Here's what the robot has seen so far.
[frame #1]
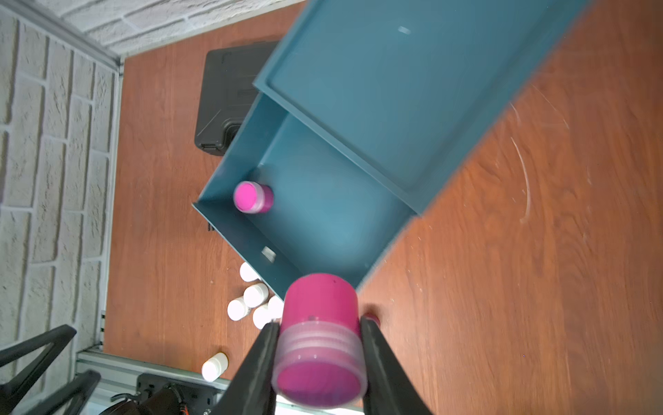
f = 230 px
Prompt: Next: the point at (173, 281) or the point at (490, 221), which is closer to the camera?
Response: The point at (490, 221)

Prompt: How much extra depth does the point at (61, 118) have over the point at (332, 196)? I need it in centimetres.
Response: 27.9 cm

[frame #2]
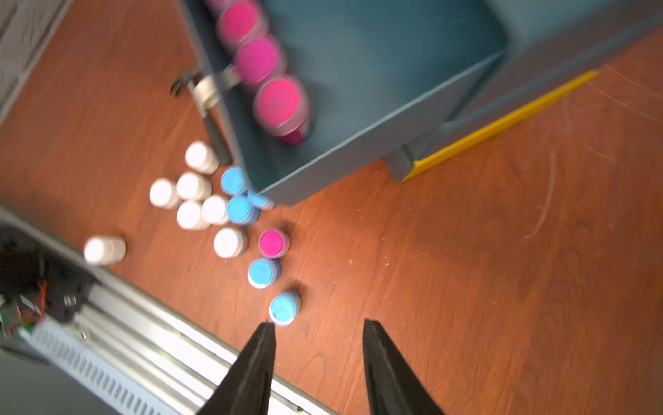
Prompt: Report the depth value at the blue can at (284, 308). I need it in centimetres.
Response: 27.3 cm

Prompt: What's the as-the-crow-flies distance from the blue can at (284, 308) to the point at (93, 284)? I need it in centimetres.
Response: 29.7 cm

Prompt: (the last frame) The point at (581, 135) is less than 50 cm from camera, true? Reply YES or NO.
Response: YES

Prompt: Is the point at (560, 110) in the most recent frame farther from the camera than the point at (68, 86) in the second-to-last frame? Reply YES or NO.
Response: NO

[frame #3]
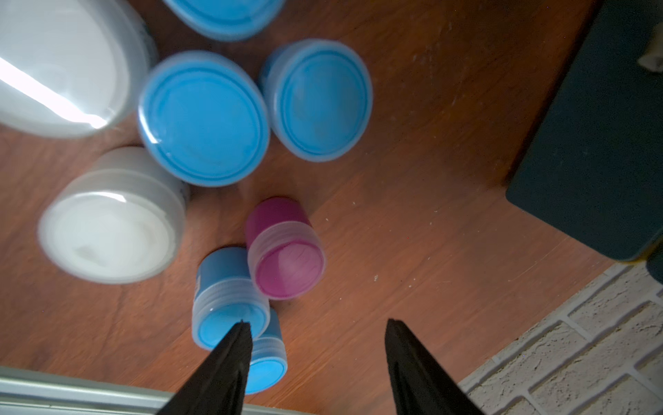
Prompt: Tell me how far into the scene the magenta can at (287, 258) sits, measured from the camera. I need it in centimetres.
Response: 9.9 cm

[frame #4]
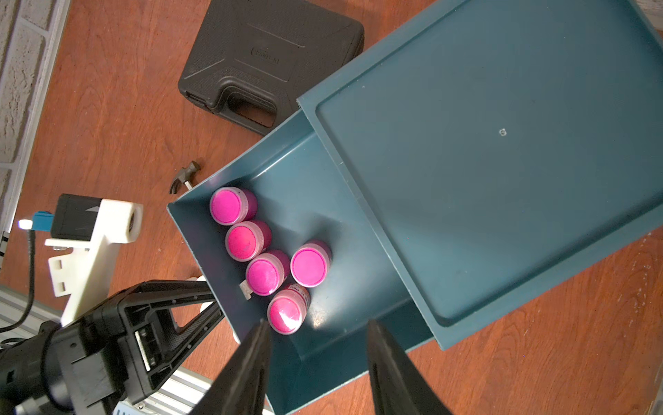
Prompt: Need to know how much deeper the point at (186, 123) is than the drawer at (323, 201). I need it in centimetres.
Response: 15.9 cm

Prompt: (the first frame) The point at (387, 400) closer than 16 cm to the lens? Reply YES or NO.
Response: YES

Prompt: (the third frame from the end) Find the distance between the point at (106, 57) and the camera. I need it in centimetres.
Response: 40.7 cm

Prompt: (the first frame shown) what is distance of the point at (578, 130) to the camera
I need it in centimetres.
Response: 32.5 cm

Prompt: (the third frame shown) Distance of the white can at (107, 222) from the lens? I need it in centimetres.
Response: 6.9 cm

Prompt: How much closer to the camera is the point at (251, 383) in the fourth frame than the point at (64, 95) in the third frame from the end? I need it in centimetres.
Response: 33.7 cm

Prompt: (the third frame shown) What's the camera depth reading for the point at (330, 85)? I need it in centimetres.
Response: 7.4 cm

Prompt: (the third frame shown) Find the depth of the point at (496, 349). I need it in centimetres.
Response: 42.8 cm

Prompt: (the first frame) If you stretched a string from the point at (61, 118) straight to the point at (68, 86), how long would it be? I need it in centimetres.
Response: 7.3 cm

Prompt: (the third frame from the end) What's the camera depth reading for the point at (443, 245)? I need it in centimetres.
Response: 29.4 cm

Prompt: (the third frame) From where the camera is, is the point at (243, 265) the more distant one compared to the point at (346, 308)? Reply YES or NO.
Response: NO

